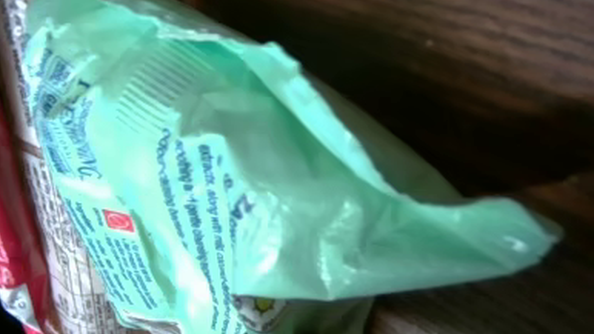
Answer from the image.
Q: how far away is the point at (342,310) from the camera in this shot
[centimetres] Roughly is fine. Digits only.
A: 9
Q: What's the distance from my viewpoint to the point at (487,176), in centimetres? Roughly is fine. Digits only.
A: 7
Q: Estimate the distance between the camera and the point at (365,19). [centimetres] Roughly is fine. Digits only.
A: 7
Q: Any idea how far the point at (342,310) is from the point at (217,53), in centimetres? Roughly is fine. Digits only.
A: 5
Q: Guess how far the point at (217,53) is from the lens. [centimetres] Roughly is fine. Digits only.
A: 7
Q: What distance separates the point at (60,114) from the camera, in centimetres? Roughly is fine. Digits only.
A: 8
